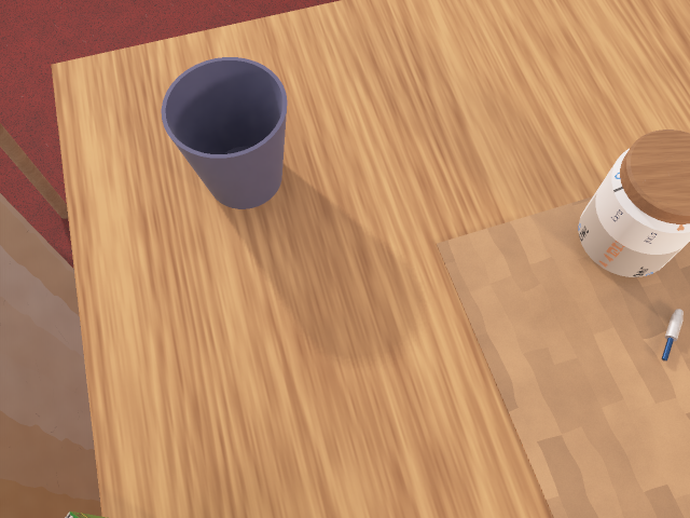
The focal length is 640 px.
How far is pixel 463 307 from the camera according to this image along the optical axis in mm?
477

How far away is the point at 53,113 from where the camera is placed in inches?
63.19

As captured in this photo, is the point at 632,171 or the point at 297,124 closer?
the point at 632,171

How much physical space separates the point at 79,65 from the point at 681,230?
20.32 inches

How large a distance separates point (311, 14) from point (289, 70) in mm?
70

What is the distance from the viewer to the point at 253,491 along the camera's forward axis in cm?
42.5

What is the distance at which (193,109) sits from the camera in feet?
1.581

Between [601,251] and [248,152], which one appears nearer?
[248,152]

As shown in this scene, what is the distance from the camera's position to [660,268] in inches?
18.69

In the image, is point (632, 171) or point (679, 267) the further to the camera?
point (679, 267)

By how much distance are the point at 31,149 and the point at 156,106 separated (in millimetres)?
1172

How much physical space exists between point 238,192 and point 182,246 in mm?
65

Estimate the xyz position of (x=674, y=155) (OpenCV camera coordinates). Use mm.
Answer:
(214, -67, 415)

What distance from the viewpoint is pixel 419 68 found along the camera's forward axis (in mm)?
576

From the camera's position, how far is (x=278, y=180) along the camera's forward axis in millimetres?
511

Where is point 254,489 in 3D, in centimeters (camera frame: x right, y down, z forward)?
(-6.0, 15.3, 42.6)

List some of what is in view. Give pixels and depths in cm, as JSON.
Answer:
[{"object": "cup", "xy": [228, 124], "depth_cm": 51.4}, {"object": "jar", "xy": [642, 207], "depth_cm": 41.0}, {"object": "plug", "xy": [673, 331], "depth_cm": 45.7}]

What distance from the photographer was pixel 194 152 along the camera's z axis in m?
0.430
